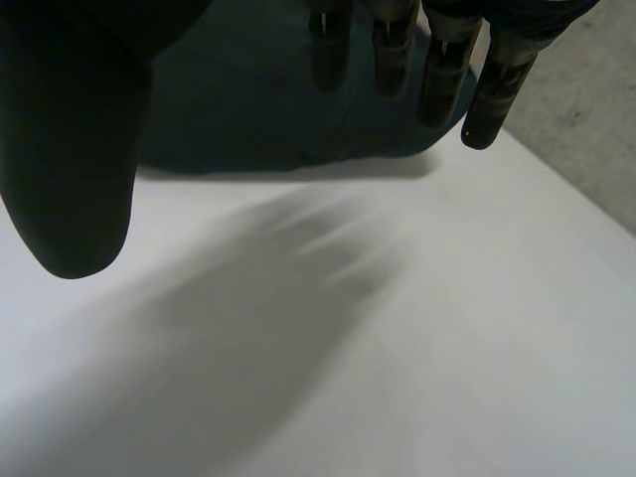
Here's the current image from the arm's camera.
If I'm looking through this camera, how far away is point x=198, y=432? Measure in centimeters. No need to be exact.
27
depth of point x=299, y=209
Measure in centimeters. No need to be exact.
39
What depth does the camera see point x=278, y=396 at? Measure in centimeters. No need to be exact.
30
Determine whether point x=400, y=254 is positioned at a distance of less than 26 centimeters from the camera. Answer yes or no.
No.
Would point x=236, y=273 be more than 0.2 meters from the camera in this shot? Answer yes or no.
Yes.
